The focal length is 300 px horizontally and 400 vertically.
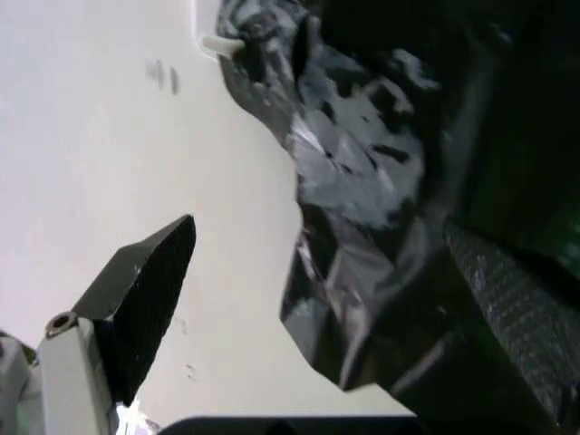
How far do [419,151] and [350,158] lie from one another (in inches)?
1.17

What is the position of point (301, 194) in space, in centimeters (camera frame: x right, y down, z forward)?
(0.7, -1.0, 15.8)

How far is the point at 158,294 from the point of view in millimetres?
91

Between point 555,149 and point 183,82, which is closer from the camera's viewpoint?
point 555,149

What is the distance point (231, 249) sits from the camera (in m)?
0.288

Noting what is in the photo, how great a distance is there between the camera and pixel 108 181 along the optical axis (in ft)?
1.005

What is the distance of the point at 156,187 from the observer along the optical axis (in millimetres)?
283

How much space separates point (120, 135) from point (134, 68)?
2.40 inches

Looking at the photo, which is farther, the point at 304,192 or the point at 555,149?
the point at 304,192

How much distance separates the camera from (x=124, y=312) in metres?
0.076

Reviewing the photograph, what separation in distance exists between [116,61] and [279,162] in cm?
14.1

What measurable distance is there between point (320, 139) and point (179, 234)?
0.070 meters

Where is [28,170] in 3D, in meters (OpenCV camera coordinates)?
(-0.315, -0.044, 0.354)

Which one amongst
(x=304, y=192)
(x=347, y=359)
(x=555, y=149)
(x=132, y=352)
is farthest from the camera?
(x=347, y=359)

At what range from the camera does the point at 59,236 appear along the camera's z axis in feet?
1.327

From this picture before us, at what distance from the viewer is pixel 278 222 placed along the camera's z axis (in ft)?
0.812

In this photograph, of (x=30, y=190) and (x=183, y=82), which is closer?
(x=183, y=82)

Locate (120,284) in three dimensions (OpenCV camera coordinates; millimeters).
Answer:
(-46, 13, 80)

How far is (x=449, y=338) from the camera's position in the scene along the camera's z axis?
0.556 ft

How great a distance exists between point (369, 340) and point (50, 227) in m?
0.438

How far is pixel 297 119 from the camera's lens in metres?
0.137

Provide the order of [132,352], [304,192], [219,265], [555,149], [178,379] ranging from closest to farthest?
[132,352], [555,149], [304,192], [219,265], [178,379]

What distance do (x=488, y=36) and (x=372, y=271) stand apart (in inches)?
3.93
